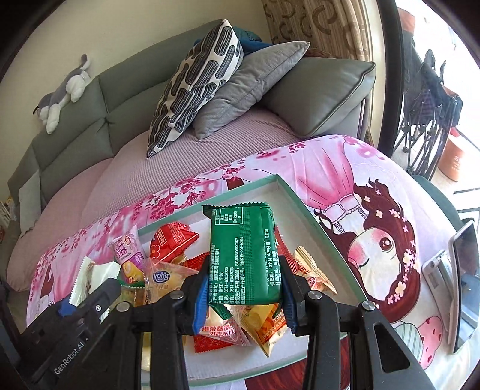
Question: In terms of width, is the green packet seen at (245,275) larger than 2.1 centimeters?
Answer: Yes.

Question: Depth from the camera, the green packet seen at (245,275) as reference: is the red packet seen at (174,237) farther or closer?
Answer: Farther.

Question: Imagine the robot picked up the patterned pillow seen at (212,61) and placed it at the green packet seen at (245,275). Would it have moved the object closer to the camera or farther from the camera?
Answer: Closer.

Question: If the robot picked up the patterned pillow seen at (212,61), which way would it have to carry it in the image to reach the red packet seen at (174,237), down or up?
Answer: Down.

